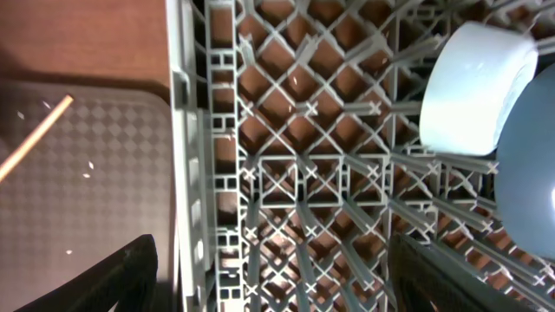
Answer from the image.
By how much should the gripper move forward to bring its tips level with the wooden chopstick?
a: 0.217 m
b: 0.104 m
Answer: a
Test item: indicate whether the wooden chopstick is located left or right of the gripper.
a: left
b: right
Answer: a
